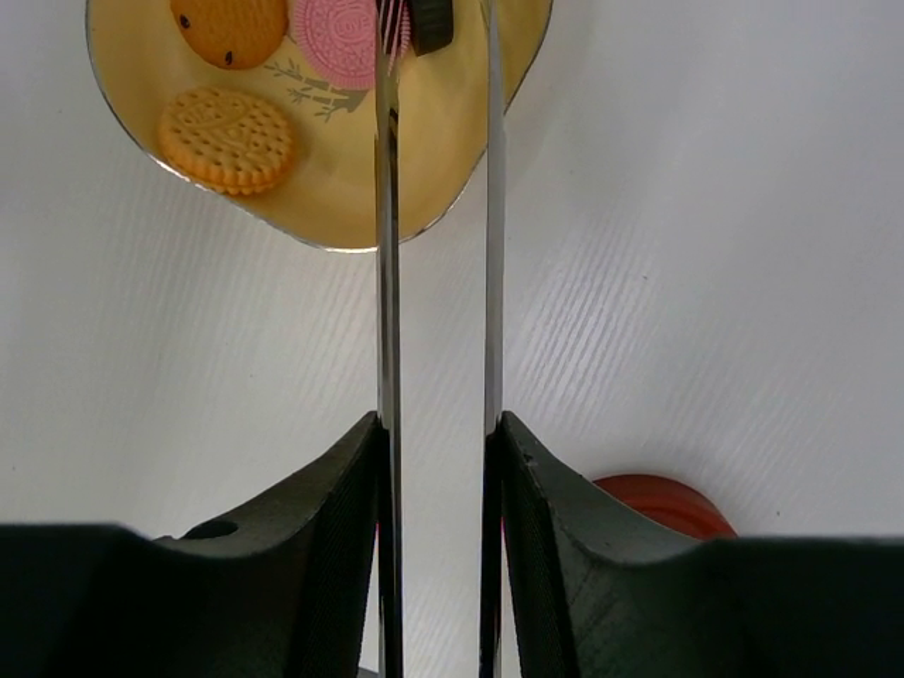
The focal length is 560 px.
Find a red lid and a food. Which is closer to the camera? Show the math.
Red lid: pixel (664, 500), depth ≈ 25.7 cm
Food: pixel (233, 34), depth ≈ 20.5 cm
Compare the depths: 20.5 < 25.7
Answer: food
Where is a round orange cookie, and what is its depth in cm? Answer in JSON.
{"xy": [228, 140], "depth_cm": 19.8}
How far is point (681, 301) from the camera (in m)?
0.246
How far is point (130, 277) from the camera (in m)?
0.243
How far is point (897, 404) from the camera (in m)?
0.260
